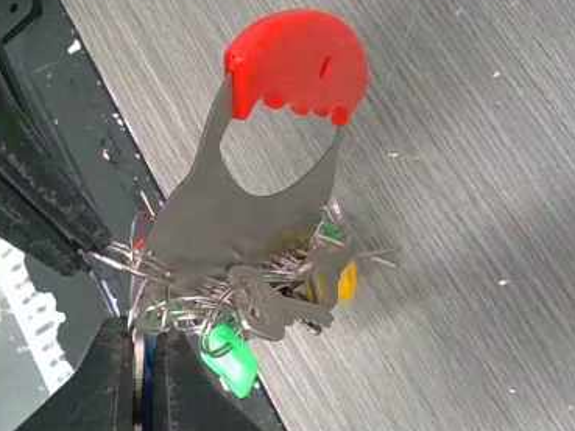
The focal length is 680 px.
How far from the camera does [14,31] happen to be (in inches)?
16.14

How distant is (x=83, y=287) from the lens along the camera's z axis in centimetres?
38.9

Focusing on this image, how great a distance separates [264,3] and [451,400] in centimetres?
22.1

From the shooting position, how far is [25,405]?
39.9cm

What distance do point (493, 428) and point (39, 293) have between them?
0.261 metres

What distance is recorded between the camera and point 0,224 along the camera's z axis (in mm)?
115

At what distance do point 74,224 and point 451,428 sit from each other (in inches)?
10.15

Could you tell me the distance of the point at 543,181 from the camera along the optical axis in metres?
0.325

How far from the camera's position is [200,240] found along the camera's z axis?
169mm

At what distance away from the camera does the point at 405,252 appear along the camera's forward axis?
0.341 meters

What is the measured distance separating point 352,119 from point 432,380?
0.133 meters

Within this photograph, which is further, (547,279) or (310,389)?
(310,389)

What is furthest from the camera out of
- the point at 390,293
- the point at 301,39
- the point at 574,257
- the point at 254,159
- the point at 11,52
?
the point at 11,52

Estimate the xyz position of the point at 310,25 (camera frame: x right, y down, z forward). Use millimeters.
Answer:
(5, -48, 177)

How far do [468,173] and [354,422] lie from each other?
0.435 feet

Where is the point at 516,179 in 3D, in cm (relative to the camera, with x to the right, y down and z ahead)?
(10.0, -1.5, 32.8)

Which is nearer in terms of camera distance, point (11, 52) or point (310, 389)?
point (310, 389)

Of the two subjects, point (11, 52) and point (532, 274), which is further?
point (11, 52)

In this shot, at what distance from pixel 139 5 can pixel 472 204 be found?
0.213 m

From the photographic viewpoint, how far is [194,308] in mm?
171

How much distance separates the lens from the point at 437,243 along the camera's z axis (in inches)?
13.26

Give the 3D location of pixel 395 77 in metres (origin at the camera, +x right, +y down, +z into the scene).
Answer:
(0.050, -0.066, 0.345)

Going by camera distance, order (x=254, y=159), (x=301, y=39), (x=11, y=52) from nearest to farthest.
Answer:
(x=301, y=39) → (x=254, y=159) → (x=11, y=52)
